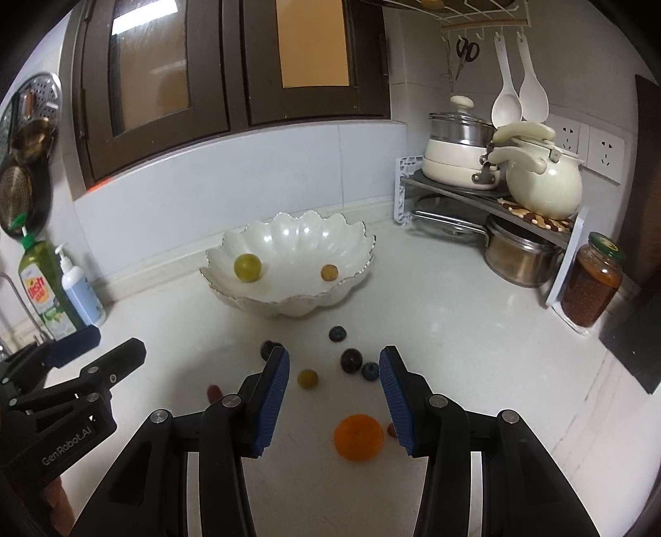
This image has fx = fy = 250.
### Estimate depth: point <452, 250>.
About 0.495 metres.

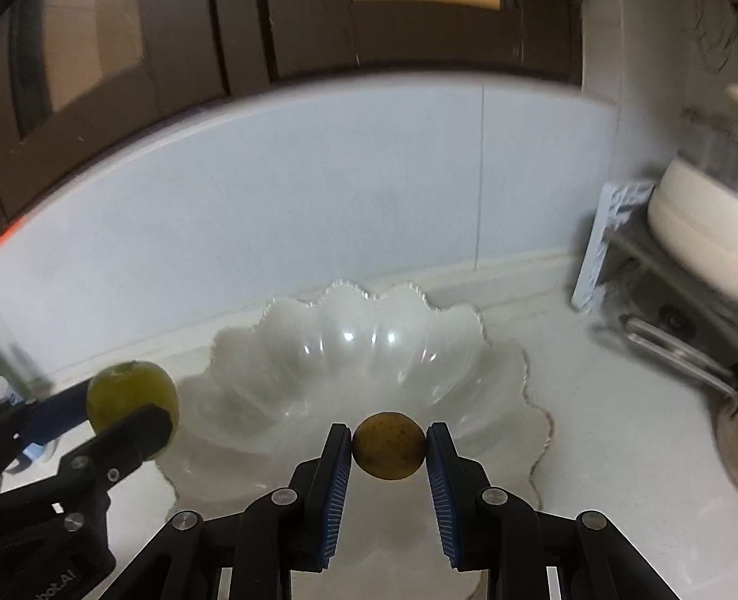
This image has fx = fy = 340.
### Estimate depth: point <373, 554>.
About 0.183 metres.

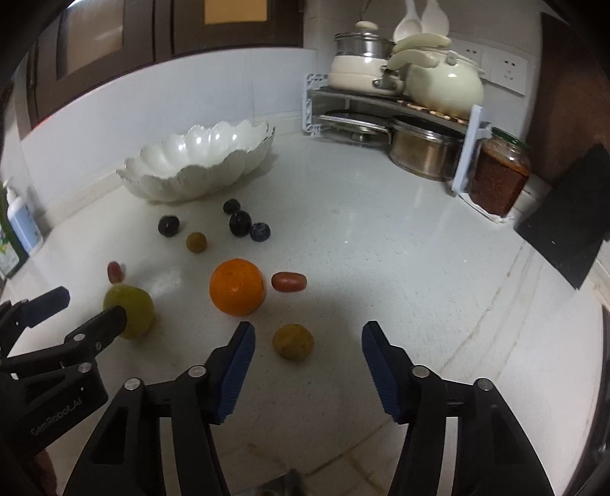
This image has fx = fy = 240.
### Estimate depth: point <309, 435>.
About 0.121 metres.

